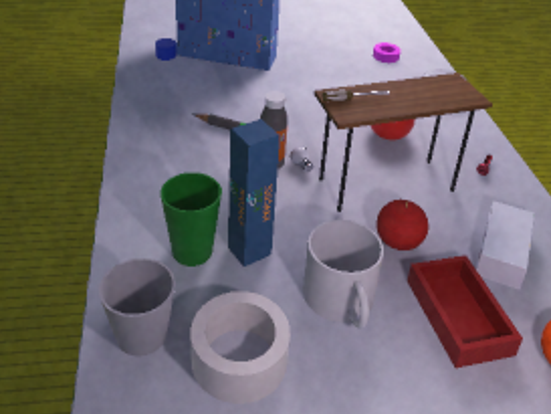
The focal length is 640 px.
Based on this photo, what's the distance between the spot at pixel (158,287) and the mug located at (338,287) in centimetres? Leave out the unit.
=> 20.6
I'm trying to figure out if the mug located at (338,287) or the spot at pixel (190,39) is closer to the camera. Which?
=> mug located at (338,287)
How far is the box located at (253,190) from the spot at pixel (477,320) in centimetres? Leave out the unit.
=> 31.2
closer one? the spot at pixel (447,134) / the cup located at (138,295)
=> cup located at (138,295)
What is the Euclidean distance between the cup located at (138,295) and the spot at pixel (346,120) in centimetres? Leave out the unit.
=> 33.8
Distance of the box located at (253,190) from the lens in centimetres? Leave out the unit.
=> 77.4
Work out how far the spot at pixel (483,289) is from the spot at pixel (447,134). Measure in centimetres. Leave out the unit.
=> 37.7
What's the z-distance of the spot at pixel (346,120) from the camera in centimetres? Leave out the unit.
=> 83.7
